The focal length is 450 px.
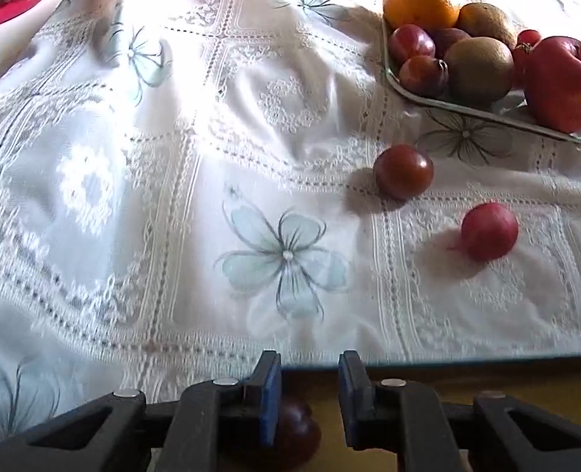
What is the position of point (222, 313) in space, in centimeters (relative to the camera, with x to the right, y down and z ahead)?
(-3.2, 3.6, 20.9)

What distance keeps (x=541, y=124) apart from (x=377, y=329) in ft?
0.749

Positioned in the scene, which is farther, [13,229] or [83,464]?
[13,229]

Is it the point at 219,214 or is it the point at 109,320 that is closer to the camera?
the point at 109,320

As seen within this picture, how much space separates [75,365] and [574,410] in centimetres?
26.3

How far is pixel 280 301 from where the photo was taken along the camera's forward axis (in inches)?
9.03

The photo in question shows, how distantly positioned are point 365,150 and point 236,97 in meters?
0.099

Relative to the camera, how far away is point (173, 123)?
26.6 cm

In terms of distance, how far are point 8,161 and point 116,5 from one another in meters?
0.160

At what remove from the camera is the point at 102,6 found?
0.299m

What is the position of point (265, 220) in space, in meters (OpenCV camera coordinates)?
(-0.014, -0.009, 0.260)

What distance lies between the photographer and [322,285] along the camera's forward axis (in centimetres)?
24.8

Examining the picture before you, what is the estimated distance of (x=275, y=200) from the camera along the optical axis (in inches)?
10.81

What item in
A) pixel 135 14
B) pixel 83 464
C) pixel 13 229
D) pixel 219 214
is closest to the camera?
pixel 83 464

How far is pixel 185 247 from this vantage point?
0.223 meters

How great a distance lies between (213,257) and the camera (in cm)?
22.4

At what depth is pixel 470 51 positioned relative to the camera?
0.305 m
